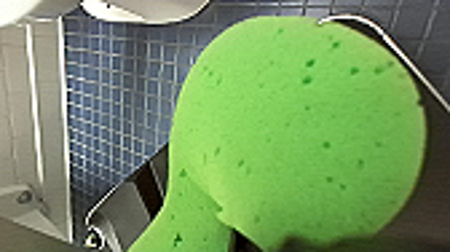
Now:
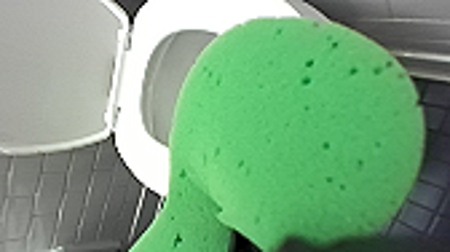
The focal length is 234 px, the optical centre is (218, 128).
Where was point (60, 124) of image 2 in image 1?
out of view
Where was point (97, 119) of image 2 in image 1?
out of view
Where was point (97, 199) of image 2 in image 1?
out of view
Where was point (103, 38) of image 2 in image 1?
out of view
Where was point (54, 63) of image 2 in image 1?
out of view
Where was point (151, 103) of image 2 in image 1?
out of view
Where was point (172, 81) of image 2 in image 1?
out of view
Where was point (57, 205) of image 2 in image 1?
out of view
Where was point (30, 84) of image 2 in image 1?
out of view
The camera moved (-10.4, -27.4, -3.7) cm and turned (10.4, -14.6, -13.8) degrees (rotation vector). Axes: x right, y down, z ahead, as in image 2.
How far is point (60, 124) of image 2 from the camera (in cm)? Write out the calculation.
Match in image 1: out of view, so can't triangulate
Estimated depth ≈ 48.4 cm
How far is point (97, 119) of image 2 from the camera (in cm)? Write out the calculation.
Match in image 1: out of view, so can't triangulate
Estimated depth ≈ 52.6 cm
